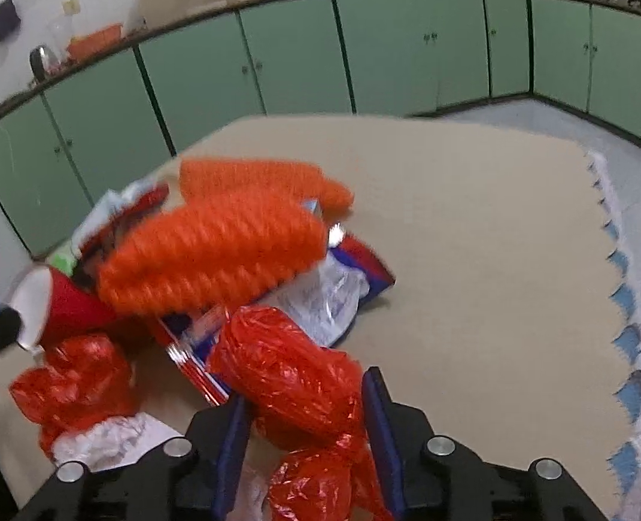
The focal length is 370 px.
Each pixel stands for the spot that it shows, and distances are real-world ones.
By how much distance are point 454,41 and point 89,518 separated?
2194 millimetres

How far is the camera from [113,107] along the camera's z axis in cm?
127.3

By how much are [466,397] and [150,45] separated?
5.252 ft

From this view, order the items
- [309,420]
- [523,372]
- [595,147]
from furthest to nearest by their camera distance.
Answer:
[595,147] → [523,372] → [309,420]

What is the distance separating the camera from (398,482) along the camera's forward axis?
6.6 centimetres

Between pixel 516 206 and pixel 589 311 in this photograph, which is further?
pixel 516 206

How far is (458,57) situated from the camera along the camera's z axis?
5.665ft

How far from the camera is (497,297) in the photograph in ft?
0.671

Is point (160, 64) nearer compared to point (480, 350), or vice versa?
point (480, 350)

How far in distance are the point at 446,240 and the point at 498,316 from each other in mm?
77

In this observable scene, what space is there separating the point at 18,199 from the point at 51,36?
91.5 cm

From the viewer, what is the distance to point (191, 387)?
0.193 m

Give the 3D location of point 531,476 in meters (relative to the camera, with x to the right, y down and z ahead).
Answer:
(0.048, 0.047, 0.062)

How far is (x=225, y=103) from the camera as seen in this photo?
147.5 cm

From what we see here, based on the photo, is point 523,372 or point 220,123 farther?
point 220,123

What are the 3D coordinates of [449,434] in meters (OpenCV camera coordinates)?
(0.060, 0.079, 0.148)

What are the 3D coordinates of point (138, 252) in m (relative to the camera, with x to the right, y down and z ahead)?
(-0.088, -0.005, 0.162)

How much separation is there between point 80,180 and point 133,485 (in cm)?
171.9

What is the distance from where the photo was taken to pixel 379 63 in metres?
1.612

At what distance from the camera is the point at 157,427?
0.166 m

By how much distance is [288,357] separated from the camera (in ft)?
0.378

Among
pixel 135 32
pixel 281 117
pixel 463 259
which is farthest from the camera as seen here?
pixel 135 32

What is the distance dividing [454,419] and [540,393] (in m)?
0.048
